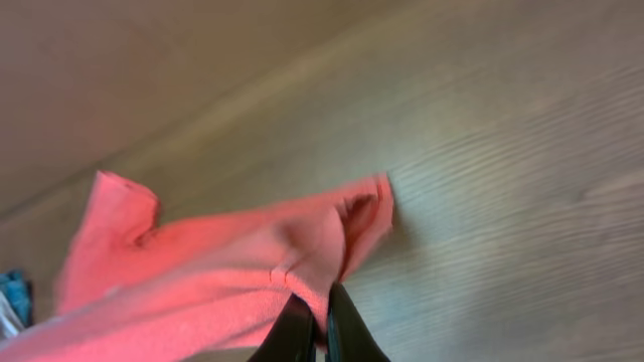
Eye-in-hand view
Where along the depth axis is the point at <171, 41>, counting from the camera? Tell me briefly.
Looks like 46 cm.
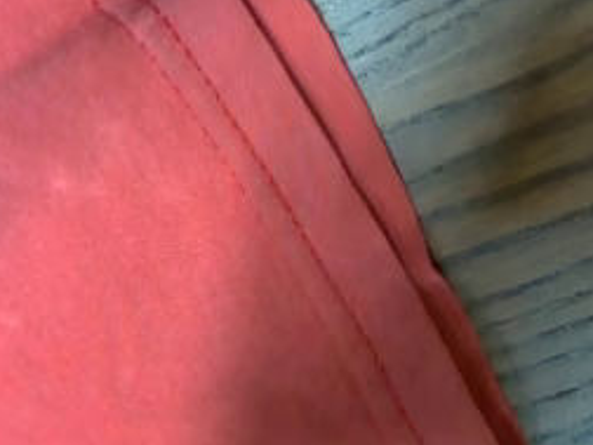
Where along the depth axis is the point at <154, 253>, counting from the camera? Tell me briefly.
Looks like 15 cm.
